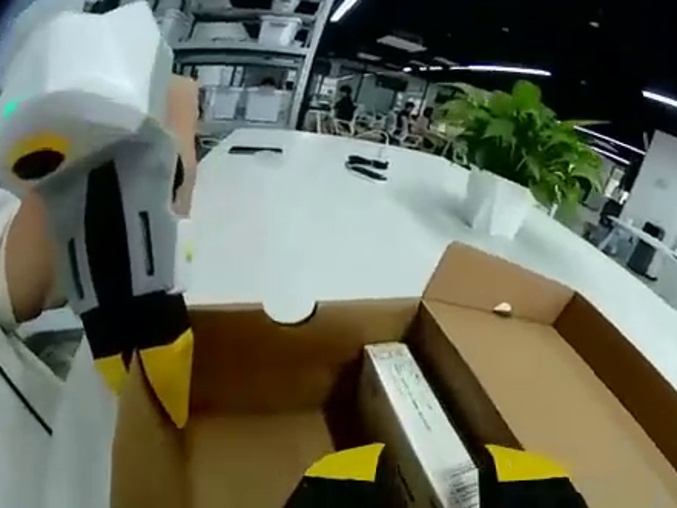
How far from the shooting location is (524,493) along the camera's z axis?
56 millimetres

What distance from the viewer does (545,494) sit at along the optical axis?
2.08 inches

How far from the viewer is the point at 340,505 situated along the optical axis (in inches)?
2.75

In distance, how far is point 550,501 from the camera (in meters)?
0.05

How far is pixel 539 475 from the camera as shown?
62mm

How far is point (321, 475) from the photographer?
0.283 feet

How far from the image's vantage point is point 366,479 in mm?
83
